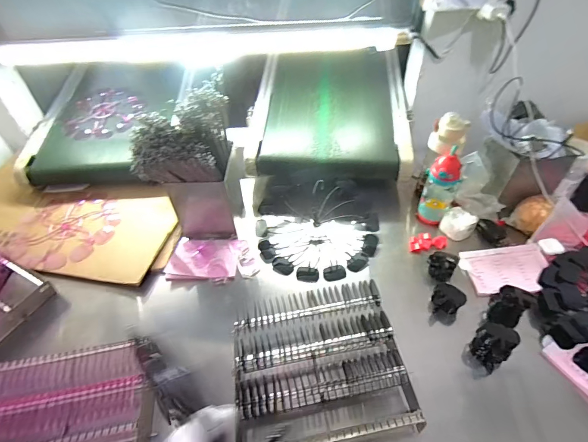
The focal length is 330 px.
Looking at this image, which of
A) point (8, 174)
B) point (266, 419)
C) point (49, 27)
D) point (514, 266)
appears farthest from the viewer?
point (49, 27)

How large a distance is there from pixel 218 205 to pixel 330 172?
1.140 ft

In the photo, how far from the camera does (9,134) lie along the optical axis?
1.152 m

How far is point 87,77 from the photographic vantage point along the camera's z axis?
1239mm

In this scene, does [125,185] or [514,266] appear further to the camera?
[125,185]

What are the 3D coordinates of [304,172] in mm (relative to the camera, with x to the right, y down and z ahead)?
(32, -142, 955)

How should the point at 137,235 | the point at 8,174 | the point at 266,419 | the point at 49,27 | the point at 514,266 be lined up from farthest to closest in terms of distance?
the point at 49,27 → the point at 8,174 → the point at 137,235 → the point at 514,266 → the point at 266,419

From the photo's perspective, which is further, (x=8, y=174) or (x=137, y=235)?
(x=8, y=174)

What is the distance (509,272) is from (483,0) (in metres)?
0.668

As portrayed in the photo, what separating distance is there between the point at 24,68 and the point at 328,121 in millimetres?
1011

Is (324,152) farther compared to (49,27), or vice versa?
(49,27)

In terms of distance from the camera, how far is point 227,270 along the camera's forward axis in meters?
0.827

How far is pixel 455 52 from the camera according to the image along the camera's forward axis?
37.04 inches

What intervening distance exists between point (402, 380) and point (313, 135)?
0.696 metres

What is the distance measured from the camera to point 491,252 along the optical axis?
2.632 feet

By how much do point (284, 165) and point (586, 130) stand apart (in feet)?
3.422

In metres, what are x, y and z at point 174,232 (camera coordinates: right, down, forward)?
(-0.328, 0.033, 0.905)

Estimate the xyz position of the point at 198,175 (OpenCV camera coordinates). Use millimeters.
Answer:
(-220, -105, 759)

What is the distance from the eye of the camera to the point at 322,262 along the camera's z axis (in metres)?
0.843

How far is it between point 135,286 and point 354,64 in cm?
100.7

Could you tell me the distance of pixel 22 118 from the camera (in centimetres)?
112.7

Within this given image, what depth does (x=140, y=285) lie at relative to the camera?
806 millimetres

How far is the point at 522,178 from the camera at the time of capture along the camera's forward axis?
32.67 inches
